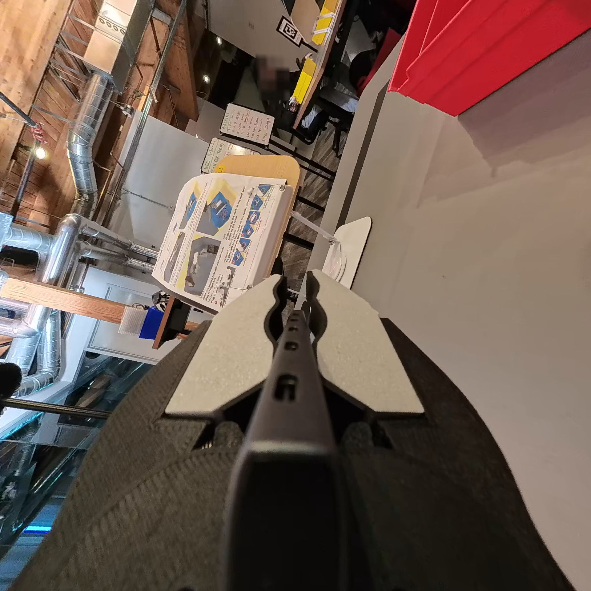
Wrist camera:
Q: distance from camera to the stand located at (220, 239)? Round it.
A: Looks like 52 cm.
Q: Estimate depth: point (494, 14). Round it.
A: It's roughly 22 cm from the lens.
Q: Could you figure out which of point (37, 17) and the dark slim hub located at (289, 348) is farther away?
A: Point (37, 17), it's more distant.
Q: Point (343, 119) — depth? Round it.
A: The depth is 235 cm.
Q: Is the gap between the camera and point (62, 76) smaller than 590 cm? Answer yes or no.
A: yes
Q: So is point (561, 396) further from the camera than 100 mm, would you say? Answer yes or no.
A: yes
